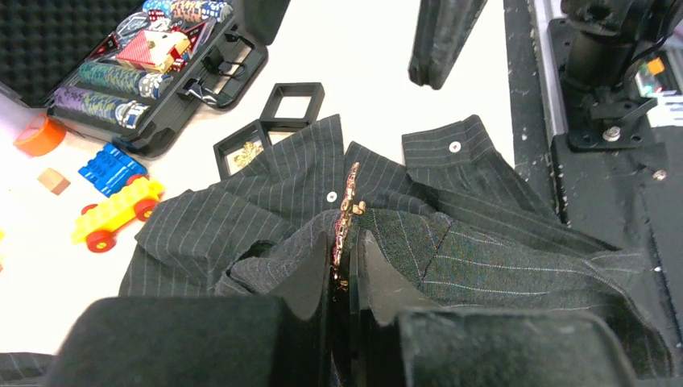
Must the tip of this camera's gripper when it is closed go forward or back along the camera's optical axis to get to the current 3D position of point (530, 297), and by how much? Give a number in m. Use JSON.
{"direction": "forward", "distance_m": 0.032}

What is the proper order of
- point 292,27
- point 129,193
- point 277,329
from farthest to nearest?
1. point 292,27
2. point 129,193
3. point 277,329

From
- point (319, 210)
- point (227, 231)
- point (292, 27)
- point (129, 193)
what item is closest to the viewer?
point (227, 231)

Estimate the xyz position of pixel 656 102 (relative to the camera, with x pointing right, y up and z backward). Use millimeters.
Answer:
(285, 84, -317)

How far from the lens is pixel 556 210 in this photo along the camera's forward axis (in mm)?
329

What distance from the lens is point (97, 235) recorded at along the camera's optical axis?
0.40 m

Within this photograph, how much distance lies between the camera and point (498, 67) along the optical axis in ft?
1.39

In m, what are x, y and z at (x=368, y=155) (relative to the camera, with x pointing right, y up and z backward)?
(0.024, 0.042, -0.386)

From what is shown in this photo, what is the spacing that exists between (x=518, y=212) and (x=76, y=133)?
62.7cm

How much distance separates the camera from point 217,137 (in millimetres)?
474

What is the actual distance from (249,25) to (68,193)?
0.55 meters

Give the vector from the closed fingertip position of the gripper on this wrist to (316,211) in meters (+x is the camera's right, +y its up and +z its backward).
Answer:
(-0.032, 0.001, -0.213)

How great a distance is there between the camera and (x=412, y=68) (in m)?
0.07

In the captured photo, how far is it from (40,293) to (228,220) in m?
0.28

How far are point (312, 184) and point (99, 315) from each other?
34.3cm

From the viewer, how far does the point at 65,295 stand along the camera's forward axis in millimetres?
398

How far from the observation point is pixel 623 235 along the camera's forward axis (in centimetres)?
29.1

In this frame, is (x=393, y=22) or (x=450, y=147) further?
(x=393, y=22)

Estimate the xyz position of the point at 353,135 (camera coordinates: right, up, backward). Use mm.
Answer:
(7, 69, -420)

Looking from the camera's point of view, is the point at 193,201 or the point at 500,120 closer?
the point at 193,201

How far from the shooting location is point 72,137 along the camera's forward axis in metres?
0.55

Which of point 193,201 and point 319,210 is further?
point 319,210

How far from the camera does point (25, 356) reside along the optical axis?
0.991ft

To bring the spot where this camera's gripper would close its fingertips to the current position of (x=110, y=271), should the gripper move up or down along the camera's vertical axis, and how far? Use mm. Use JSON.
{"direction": "down", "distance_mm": 71}

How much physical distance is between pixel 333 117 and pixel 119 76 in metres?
0.33

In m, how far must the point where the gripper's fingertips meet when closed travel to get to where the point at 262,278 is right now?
0.08

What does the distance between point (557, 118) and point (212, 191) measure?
0.36m
